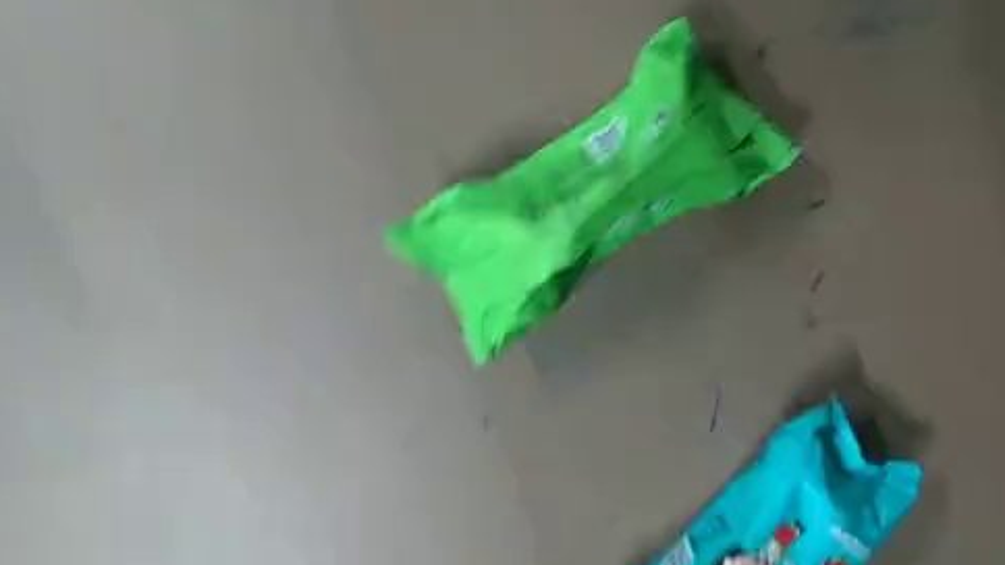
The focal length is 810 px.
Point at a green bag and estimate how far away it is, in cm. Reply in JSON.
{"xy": [677, 144], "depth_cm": 24.4}
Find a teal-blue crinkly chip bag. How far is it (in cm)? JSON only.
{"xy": [802, 518], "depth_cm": 27.6}
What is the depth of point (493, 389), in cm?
30.0
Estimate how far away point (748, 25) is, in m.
0.274
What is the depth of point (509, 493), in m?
0.309
